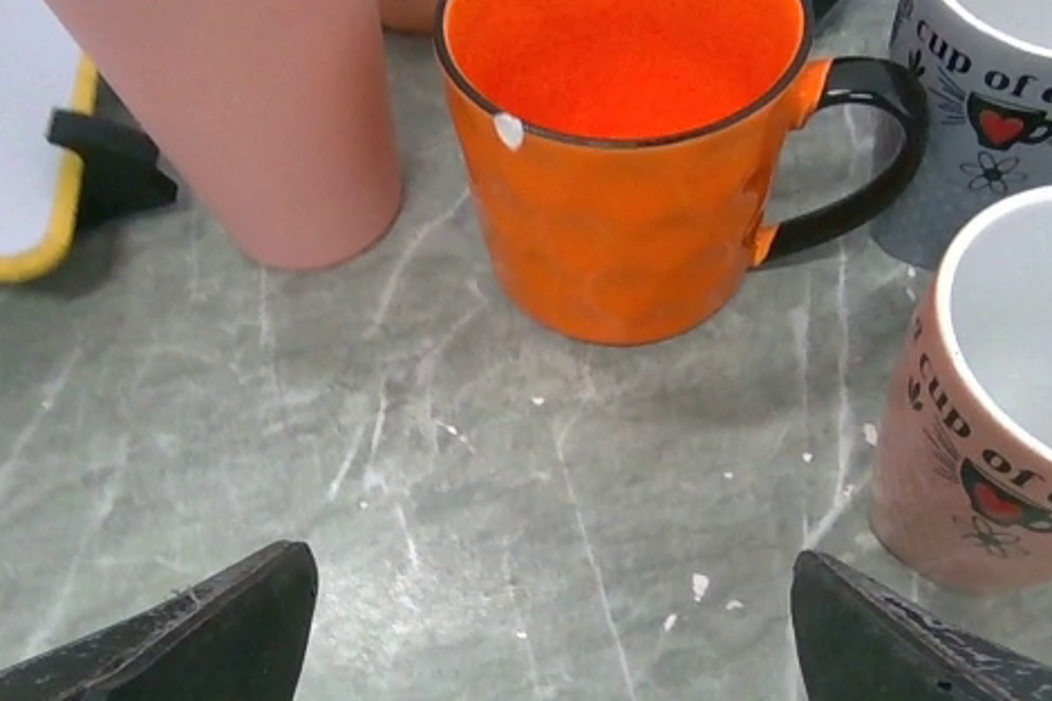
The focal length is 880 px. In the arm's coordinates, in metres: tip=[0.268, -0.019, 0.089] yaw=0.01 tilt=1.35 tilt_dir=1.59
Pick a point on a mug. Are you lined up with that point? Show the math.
Mug: pixel (630, 77)
Where the gripper would land if lowered straight down: (582, 688)
Gap right in the image ≈ 0.017 m
Gap up in the image ≈ 0.169 m
Image right, in the arm's axes = (cos(yaw), sin(yaw)) = (cos(0.01), sin(0.01)) = (1.000, 0.010)
Image up, in the arm's axes = (-sin(yaw), cos(yaw)) = (-0.010, 1.000)
Move = gap right × image right + gap up × image up = 0.017 × (1.000, 0.010) + 0.169 × (-0.010, 1.000) = (0.015, 0.169) m
New position = tip + move = (0.268, -0.019) + (0.015, 0.169) = (0.283, 0.150) m
Distance to move = √(0.015² + 0.169²) = 0.170 m
Lined up (within 0.02 m)? 0.170 ≥ 0.02, so no
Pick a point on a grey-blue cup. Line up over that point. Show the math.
Grey-blue cup: pixel (1026, 54)
Where the gripper would land if lowered straight down: (582, 688)
Gap right in the image ≈ 0.102 m
Gap up in the image ≈ 0.118 m
Image right, in the arm's axes = (cos(yaw), sin(yaw)) = (cos(0.01), sin(0.01)) = (1.000, 0.010)
Image up, in the arm's axes = (-sin(yaw), cos(yaw)) = (-0.010, 1.000)
Move = gap right × image right + gap up × image up = 0.102 × (1.000, 0.010) + 0.118 × (-0.010, 1.000) = (0.101, 0.119) m
New position = tip + move = (0.268, -0.019) + (0.101, 0.119) = (0.369, 0.100) m
Distance to move = √(0.101² + 0.119²) = 0.156 m
Already lined up (within 0.02 m)? 0.156 ≥ 0.02, so no
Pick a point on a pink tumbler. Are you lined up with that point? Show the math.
Pink tumbler: pixel (236, 34)
Where the gripper would land if lowered straight down: (582, 688)
Gap right in the image ≈ -0.075 m
Gap up in the image ≈ 0.125 m
Image right, in the arm's axes = (cos(yaw), sin(yaw)) = (cos(0.01), sin(0.01)) = (1.000, 0.010)
Image up, in the arm's axes = (-sin(yaw), cos(yaw)) = (-0.010, 1.000)
Move = gap right × image right + gap up × image up = -0.075 × (1.000, 0.010) + 0.125 × (-0.010, 1.000) = (-0.076, 0.124) m
New position = tip + move = (0.268, -0.019) + (-0.076, 0.124) = (0.192, 0.105) m
Distance to move = √((-0.076)² + 0.124²) = 0.145 m
Lined up (within 0.02 m)? 0.145 ≥ 0.02, so no
